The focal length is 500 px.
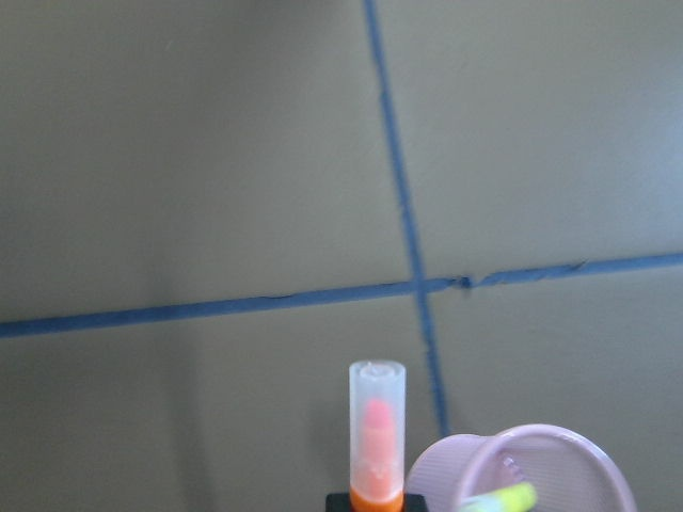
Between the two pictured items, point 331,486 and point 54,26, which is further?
point 54,26

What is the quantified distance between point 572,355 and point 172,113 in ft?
1.148

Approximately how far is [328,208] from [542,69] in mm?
247

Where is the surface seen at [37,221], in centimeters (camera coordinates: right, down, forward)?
(-20.8, -2.6, 33.9)

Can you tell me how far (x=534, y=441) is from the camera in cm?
25.0

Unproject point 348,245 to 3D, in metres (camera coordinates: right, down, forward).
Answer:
(0.005, -0.010, 0.365)

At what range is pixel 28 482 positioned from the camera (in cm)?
28.6

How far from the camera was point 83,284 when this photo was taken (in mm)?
329

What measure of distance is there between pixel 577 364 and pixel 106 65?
16.65 inches

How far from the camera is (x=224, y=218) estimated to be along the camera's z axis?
35.9 centimetres

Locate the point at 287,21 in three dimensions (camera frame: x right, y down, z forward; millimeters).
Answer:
(-47, -204, 426)

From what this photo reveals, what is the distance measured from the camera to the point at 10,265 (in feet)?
1.072

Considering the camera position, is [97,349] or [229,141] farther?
[229,141]

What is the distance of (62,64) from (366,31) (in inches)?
9.78

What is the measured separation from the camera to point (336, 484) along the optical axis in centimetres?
30.9

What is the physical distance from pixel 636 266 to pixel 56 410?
42.8cm

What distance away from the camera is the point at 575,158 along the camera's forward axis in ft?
1.385

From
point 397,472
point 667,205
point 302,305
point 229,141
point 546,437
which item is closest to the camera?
point 397,472

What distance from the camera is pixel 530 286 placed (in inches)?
14.78

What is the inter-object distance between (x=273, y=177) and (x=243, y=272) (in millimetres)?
78

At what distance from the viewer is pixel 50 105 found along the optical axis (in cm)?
37.0

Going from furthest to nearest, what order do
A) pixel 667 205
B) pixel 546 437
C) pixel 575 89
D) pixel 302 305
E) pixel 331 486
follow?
pixel 575 89 → pixel 667 205 → pixel 302 305 → pixel 331 486 → pixel 546 437
